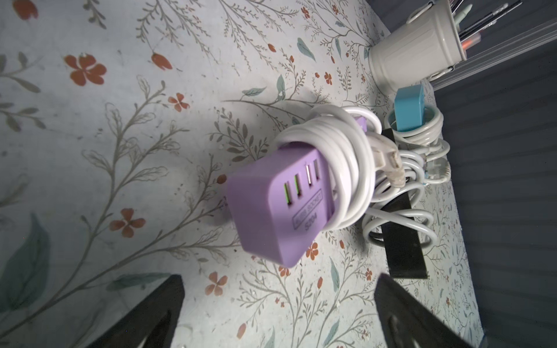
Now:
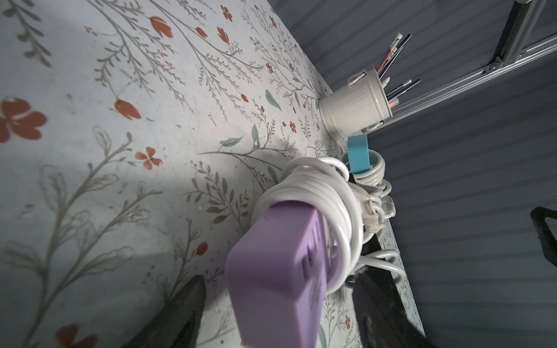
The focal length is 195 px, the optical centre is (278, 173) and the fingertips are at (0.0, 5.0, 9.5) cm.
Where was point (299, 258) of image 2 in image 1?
[280, 181]
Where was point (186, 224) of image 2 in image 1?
[208, 158]
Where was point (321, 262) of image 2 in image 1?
[319, 199]
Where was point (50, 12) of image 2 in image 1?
out of view
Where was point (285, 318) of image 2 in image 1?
[268, 228]
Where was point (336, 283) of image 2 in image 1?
[334, 222]
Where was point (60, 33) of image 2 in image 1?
[110, 0]
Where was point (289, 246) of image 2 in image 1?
[273, 171]
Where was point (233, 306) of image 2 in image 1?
[233, 218]
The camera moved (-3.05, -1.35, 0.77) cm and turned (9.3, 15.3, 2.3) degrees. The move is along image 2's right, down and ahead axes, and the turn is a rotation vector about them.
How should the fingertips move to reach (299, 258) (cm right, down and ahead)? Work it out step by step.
Same point in image 1: (280, 181)
Lens distortion: small
Without the rotation = (280, 181) rotated by (-9.3, -15.3, -2.3) degrees = (227, 215)
Disparity in x = 227 - 299 = -72 px
Pixels from centre = 227 - 278 = -51 px
Depth = (focal length × move right - pixels from centre × move ahead) / disparity = (195 × (-3.05) - (-51) × 0.77) / (-72) = (-594.75 - (-39.27)) / (-72) = -555.48 / (-72) = 7.7 cm
Right of the camera ≈ 0.8 cm
Down from the camera ≈ 3.1 cm
From the fingertips = (right, down, depth) - fingertips = (0.8, 3.1, 7.7) - (0.0, 5.0, 9.5) = (0.8, -1.9, -1.8) cm
Is that point where the fingertips would close? no
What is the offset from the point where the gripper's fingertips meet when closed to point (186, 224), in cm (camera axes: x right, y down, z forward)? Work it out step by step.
Same point in image 1: (208, 158)
Lens distortion: small
Without the rotation = (208, 158) rotated by (-9.3, -15.3, -2.3) degrees = (141, 194)
Disparity in x = 141 - 186 = -45 px
Pixels from centre = 141 - 278 = -137 px
Depth = (focal length × move right - pixels from centre × move ahead) / disparity = (195 × (-3.05) - (-137) × 0.77) / (-45) = (-594.75 - (-105.49)) / (-45) = -489.26 / (-45) = 10.9 cm
Right of the camera ≈ -5.1 cm
Down from the camera ≈ 2.7 cm
From the fingertips = (right, down, depth) - fingertips = (-5.1, 2.7, 10.9) - (0.0, 5.0, 9.5) = (-5.1, -2.3, 1.4) cm
Is that point where the fingertips would close? no
